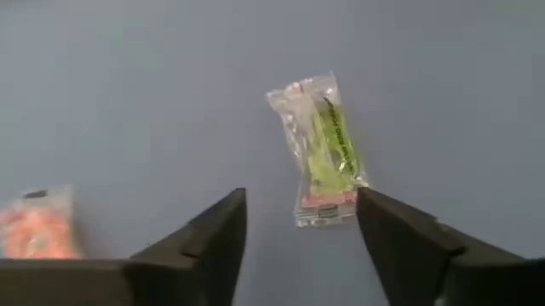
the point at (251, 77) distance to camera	171 mm.
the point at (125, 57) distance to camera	189 mm.
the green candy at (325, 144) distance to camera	141 mm.
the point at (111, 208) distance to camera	145 mm.
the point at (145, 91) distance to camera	175 mm.
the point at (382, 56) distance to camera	167 mm.
